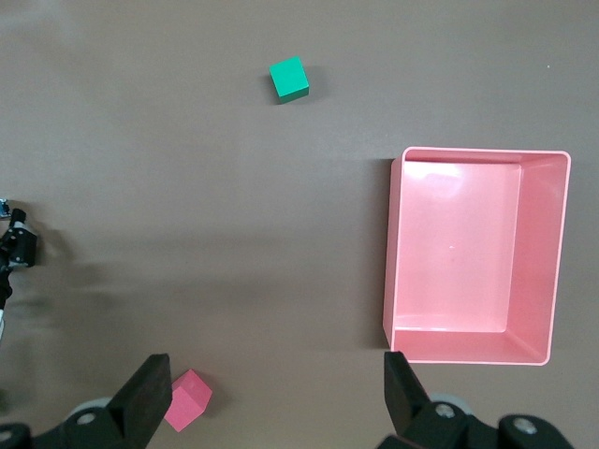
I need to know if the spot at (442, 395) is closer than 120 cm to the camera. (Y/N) Y
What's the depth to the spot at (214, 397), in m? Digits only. 0.656
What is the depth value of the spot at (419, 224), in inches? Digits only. 24.2
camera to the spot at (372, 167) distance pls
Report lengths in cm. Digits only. 60.7
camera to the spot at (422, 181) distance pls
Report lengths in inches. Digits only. 23.9
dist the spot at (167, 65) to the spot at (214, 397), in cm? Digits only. 58.2
